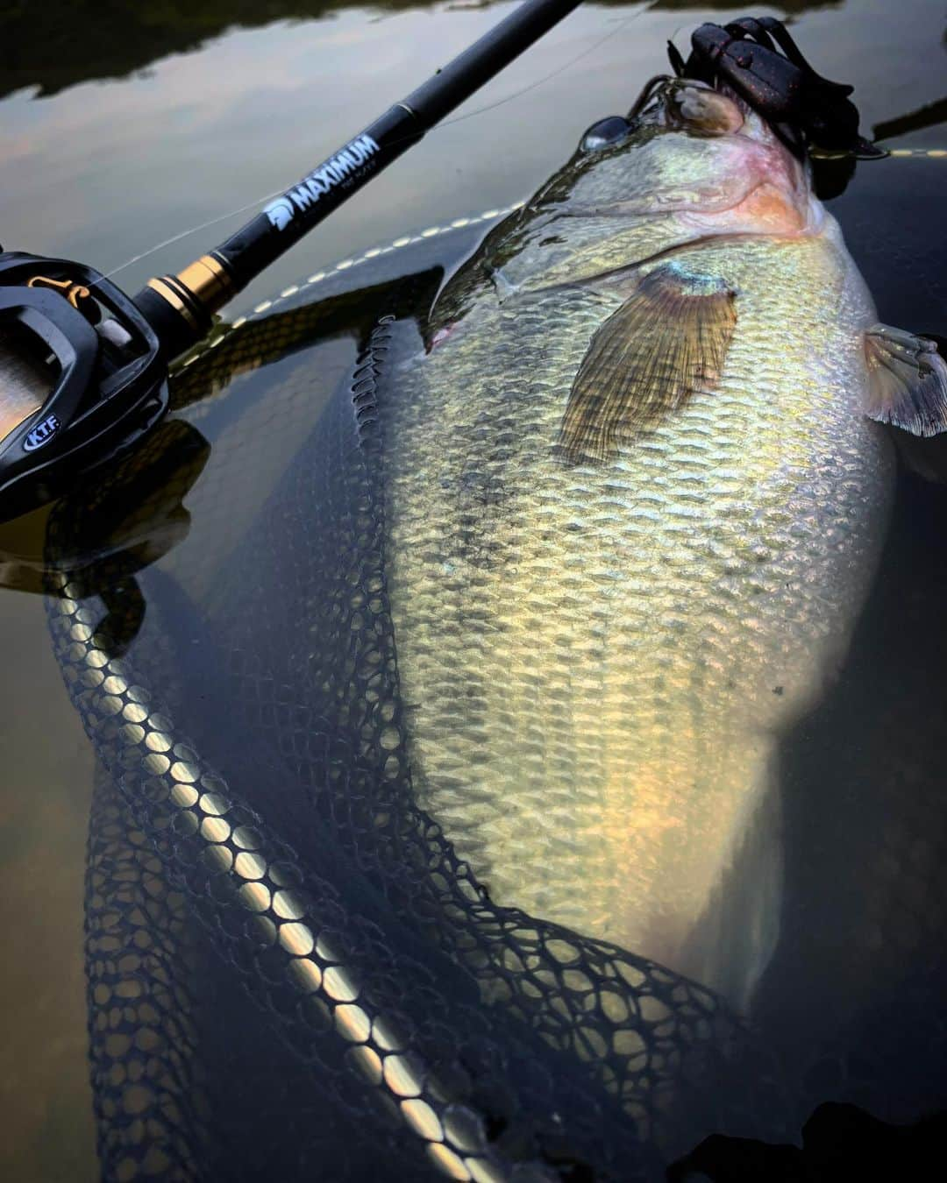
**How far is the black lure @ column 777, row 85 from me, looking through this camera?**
~37.0 cm

